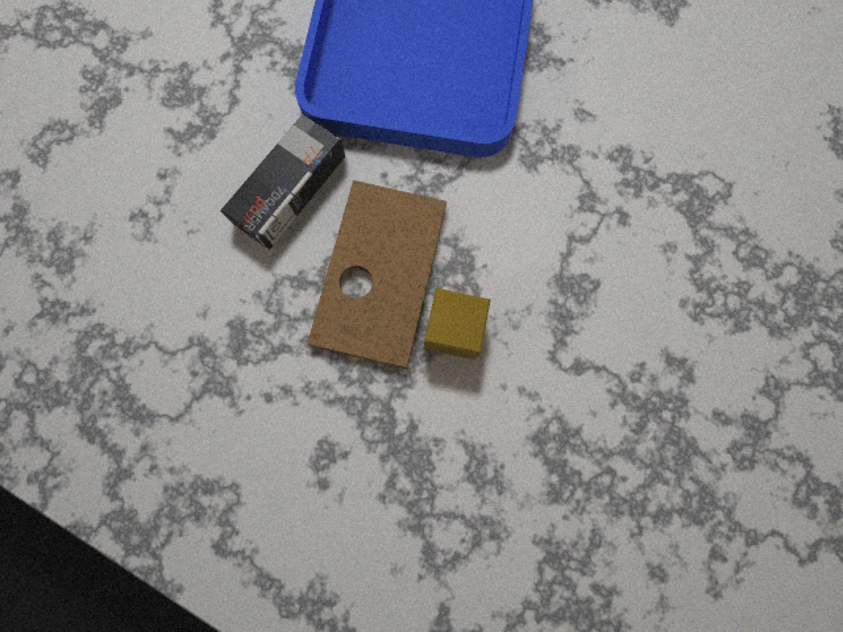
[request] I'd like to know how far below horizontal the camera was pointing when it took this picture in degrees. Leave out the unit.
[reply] 79
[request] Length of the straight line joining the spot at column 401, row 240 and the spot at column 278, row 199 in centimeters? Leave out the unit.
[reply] 8.7
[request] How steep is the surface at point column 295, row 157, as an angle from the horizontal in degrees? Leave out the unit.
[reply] 0
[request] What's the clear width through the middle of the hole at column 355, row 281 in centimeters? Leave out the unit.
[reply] 2.3
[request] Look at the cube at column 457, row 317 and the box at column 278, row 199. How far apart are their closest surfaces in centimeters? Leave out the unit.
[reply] 11.6
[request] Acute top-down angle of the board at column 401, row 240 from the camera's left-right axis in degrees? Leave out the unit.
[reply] 77
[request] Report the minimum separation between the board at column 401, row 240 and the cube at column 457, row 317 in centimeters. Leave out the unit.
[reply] 0.7
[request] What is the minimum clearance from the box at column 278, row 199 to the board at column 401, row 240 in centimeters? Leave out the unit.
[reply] 1.9
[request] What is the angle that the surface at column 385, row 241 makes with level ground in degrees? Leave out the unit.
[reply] 0
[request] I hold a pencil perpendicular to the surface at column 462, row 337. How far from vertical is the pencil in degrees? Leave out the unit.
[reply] 0
